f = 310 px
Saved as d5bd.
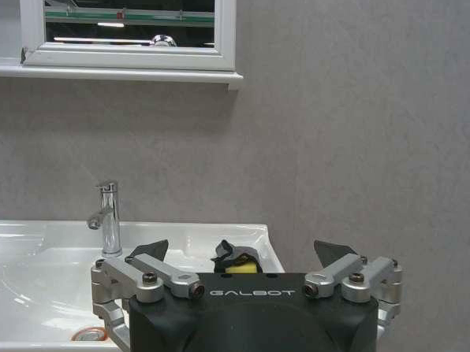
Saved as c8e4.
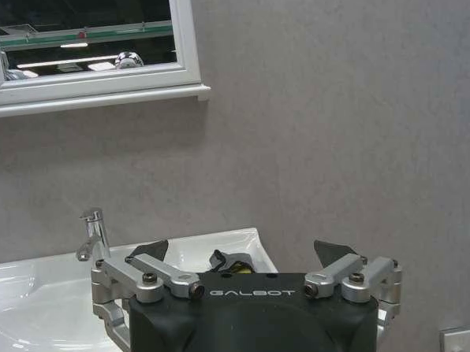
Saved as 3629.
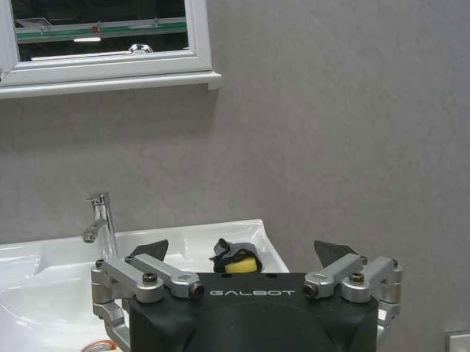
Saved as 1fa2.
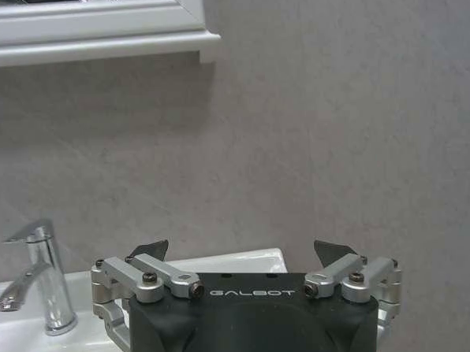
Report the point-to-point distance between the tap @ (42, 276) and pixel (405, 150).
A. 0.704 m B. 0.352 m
A. 0.704 m
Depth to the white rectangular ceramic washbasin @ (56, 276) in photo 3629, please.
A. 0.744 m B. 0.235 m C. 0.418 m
A. 0.744 m
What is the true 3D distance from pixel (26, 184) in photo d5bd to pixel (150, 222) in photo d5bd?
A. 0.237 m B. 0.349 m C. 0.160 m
B. 0.349 m
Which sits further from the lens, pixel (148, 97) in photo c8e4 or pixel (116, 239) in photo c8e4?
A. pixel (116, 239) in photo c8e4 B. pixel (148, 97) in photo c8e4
A. pixel (116, 239) in photo c8e4
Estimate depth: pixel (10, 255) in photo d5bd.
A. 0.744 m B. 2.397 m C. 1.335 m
A. 0.744 m
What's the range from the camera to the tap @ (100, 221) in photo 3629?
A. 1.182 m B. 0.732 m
B. 0.732 m
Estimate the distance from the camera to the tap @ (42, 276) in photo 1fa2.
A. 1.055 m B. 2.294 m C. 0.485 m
C. 0.485 m
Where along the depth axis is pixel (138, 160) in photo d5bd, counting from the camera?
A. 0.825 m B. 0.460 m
A. 0.825 m
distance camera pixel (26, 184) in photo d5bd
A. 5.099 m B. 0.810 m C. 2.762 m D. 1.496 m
B. 0.810 m
